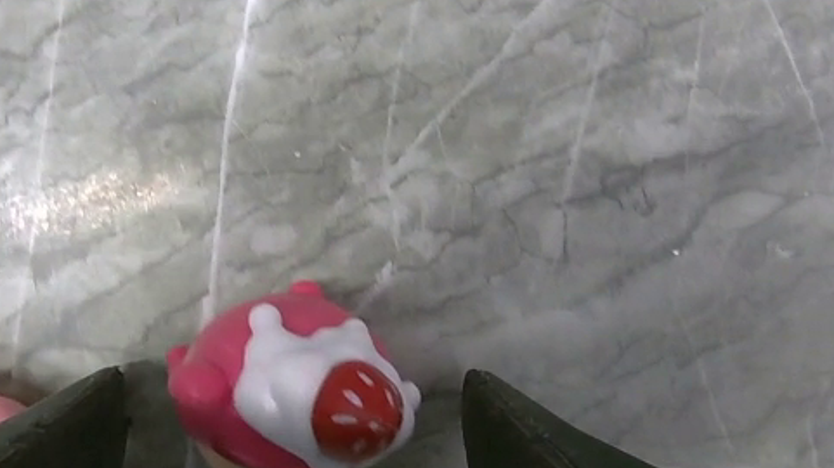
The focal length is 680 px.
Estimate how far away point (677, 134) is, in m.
0.147
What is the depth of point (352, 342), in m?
0.098
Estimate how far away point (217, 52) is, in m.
0.145
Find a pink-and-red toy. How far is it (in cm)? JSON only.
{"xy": [293, 401], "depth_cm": 9.1}
